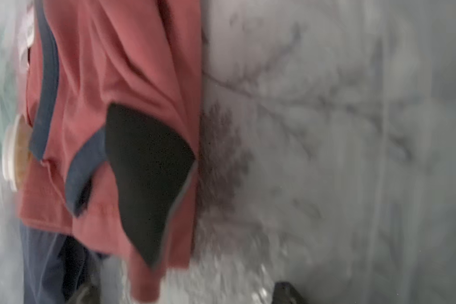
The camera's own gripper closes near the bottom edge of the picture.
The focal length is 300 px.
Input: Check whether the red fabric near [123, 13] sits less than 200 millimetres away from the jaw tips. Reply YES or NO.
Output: YES
